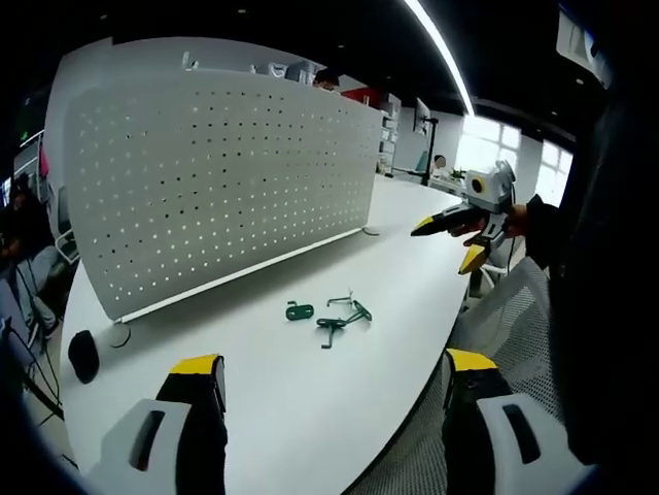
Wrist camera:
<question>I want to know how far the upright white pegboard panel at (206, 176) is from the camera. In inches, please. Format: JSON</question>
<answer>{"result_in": 11.0}</answer>
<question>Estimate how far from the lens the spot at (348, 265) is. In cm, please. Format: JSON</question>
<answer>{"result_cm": 48.5}</answer>
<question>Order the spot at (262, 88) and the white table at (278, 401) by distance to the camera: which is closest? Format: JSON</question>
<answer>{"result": "white table at (278, 401)"}</answer>
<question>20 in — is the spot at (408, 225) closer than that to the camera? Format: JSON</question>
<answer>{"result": false}</answer>
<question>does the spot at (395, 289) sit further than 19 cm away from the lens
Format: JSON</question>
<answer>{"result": true}</answer>
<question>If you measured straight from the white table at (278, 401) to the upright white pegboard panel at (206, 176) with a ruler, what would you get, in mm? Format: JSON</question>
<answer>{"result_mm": 325}</answer>
